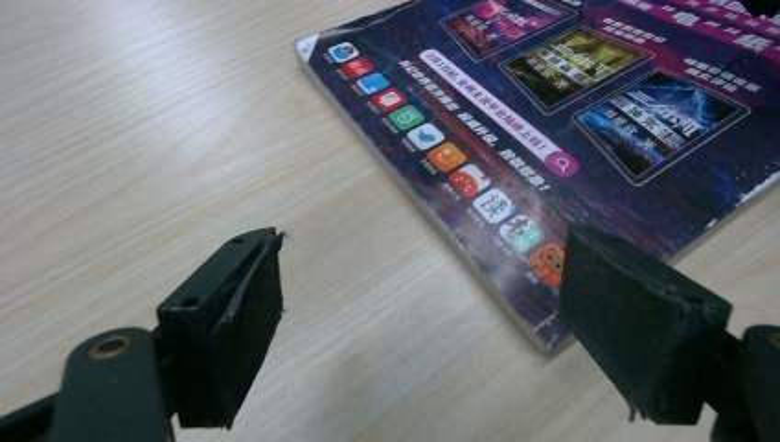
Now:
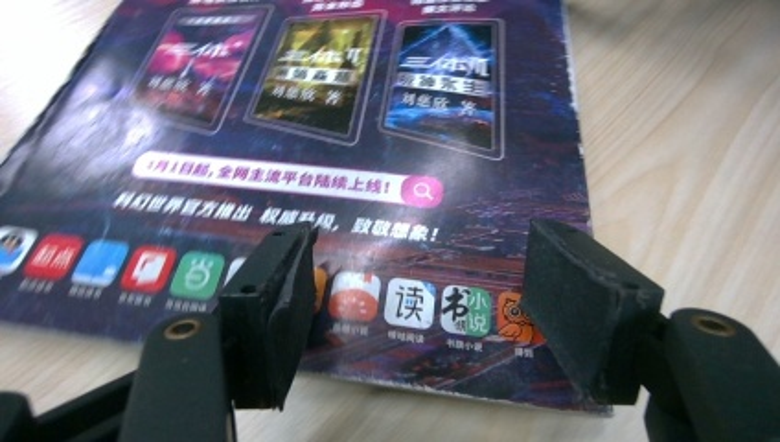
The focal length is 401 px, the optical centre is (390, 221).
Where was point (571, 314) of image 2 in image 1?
on the gripper
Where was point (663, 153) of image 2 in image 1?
out of view
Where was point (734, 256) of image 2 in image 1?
out of view
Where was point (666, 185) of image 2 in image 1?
out of view
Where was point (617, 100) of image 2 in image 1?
out of view
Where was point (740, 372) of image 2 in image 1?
on the gripper
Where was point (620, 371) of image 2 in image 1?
on the gripper
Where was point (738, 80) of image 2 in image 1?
out of view
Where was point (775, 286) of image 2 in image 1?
out of view
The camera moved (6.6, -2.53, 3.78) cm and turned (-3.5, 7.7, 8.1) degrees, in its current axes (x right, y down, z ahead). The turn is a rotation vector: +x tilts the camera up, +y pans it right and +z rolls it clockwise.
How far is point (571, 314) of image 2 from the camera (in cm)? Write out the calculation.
In image 1: it moves with the camera, so can't triangulate
Estimated depth ≈ 7.5 cm
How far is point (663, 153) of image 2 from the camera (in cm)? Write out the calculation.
In image 1: out of view, so can't triangulate
Estimated depth ≈ 13.4 cm
